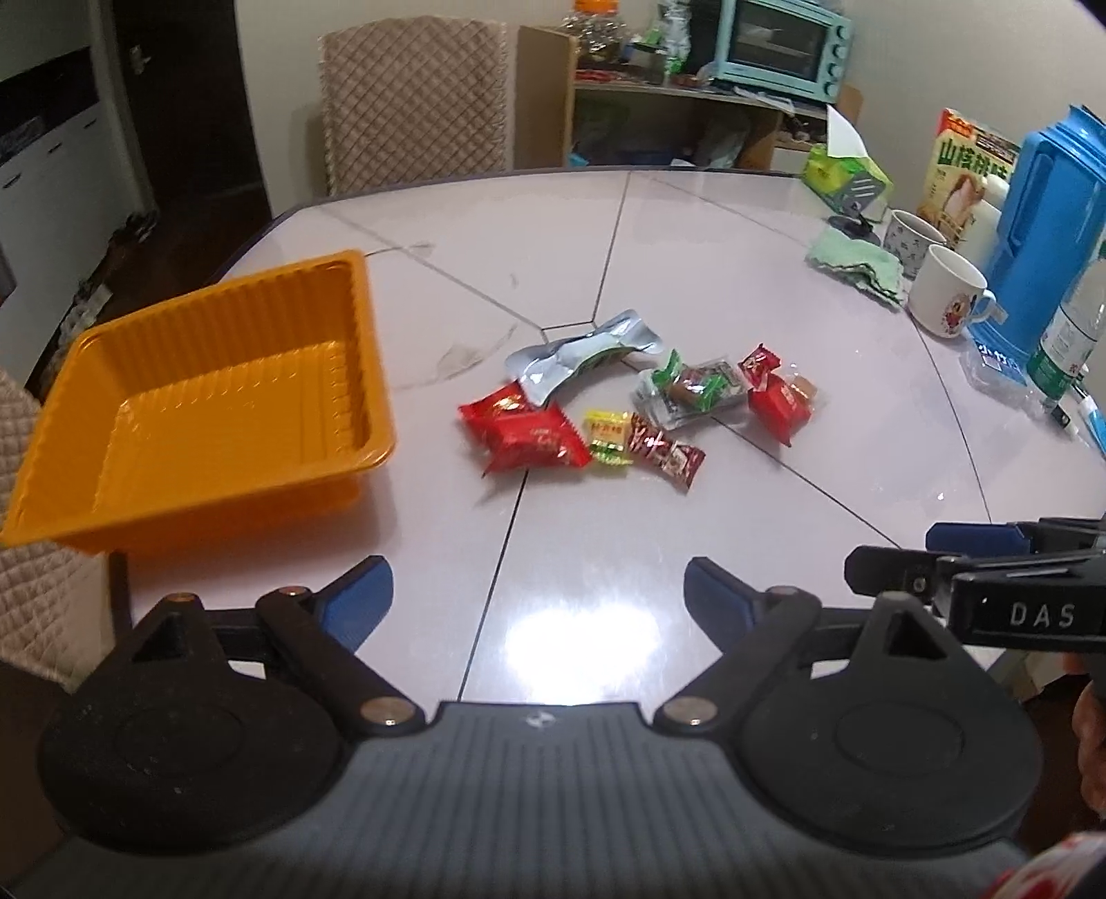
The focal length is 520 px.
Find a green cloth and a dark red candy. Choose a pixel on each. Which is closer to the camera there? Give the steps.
Green cloth: pixel (860, 263), depth ≈ 48.2 cm
Dark red candy: pixel (668, 452), depth ≈ 31.5 cm
Comparison: 31.5 < 48.2
Answer: dark red candy
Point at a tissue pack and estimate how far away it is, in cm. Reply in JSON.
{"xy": [847, 169], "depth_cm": 60.7}
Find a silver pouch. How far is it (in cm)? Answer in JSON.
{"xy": [580, 350], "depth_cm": 36.1}
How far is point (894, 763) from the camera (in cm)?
4.0
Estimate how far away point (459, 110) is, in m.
1.027
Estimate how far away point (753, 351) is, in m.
0.411
